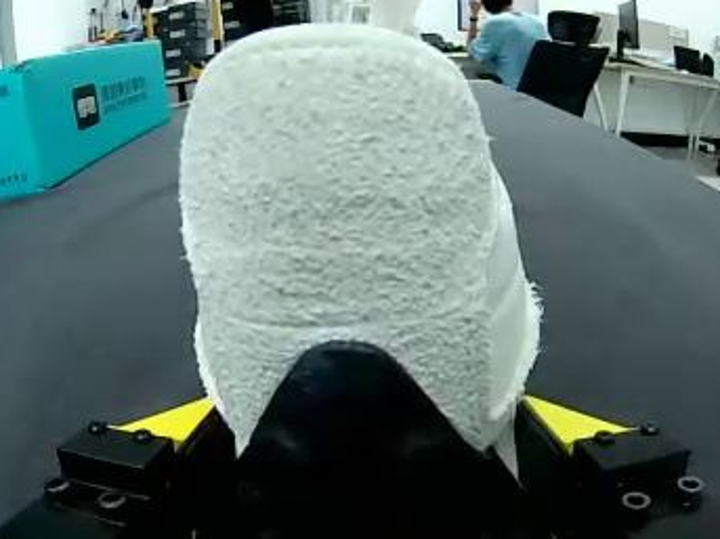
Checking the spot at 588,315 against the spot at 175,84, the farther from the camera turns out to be the spot at 175,84.
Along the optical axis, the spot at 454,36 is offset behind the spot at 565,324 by nine feet.
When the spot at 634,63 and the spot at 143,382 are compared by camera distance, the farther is the spot at 634,63.
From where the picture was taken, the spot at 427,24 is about nine feet away.
